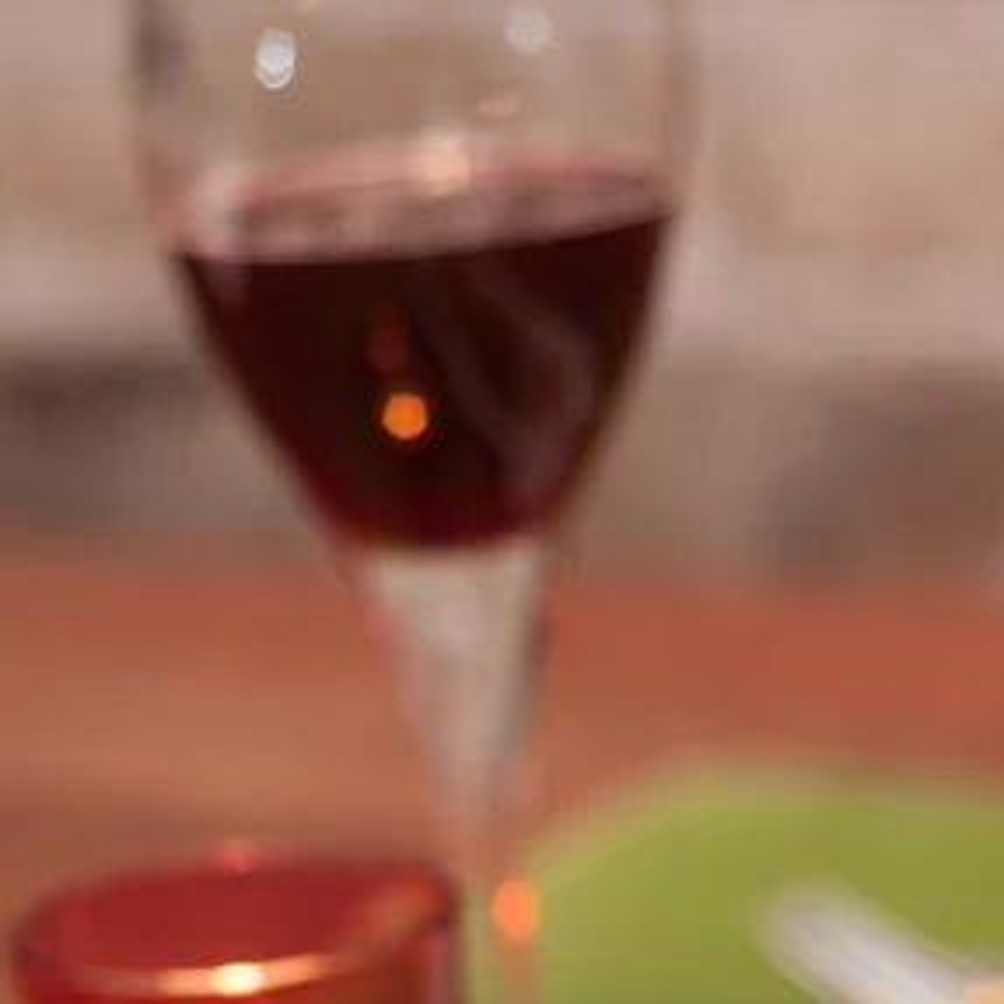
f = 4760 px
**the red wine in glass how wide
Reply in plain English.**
roughly 0.063 m

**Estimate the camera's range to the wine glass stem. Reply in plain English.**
The depth is 0.730 m.

